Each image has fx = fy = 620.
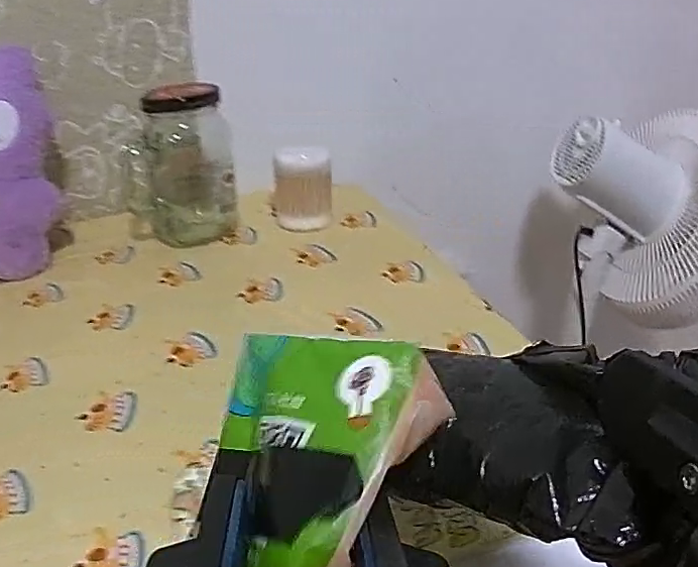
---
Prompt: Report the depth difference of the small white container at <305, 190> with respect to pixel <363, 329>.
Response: 139 millimeters

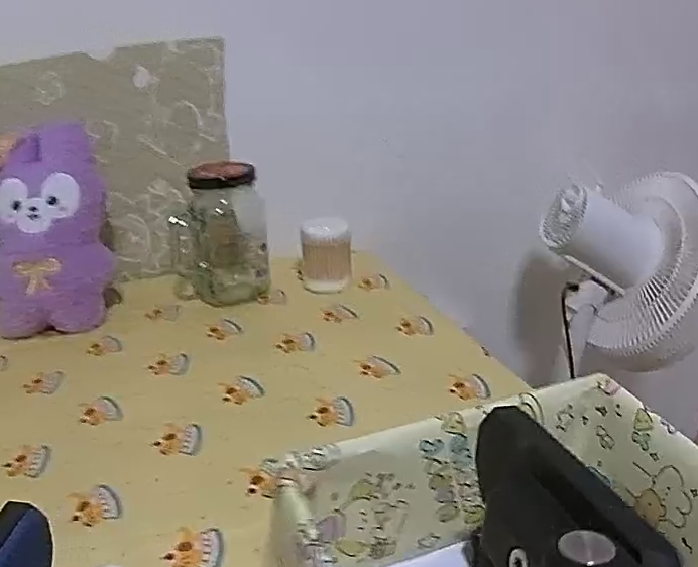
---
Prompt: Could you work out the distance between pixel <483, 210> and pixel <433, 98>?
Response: 185 millimeters

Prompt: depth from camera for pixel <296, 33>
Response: 697 millimeters

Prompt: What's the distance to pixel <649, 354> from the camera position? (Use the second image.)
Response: 758 millimeters

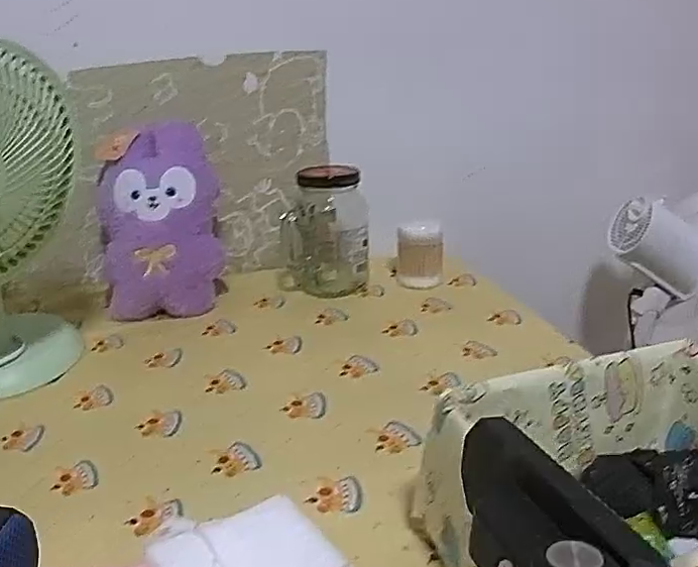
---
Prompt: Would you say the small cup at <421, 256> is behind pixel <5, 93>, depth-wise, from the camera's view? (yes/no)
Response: yes

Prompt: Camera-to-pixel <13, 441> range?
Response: 436 millimeters

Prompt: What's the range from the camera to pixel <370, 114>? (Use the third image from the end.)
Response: 701 millimeters

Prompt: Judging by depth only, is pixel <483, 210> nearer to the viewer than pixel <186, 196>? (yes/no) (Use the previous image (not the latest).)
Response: no

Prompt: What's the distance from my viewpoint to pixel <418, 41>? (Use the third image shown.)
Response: 772 millimeters

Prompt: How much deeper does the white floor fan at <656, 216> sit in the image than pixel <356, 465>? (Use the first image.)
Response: 575 millimeters

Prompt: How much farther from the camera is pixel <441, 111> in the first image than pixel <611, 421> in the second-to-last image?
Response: 414 millimeters

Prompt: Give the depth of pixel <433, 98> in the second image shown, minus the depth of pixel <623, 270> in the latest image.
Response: -211 millimeters

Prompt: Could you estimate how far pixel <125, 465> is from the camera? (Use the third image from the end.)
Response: 312 millimeters

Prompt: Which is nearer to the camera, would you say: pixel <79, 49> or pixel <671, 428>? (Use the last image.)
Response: pixel <671, 428>

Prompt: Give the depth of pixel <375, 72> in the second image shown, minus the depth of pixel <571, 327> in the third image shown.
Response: -257 millimeters

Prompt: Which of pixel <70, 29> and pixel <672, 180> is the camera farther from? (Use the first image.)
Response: pixel <672, 180>

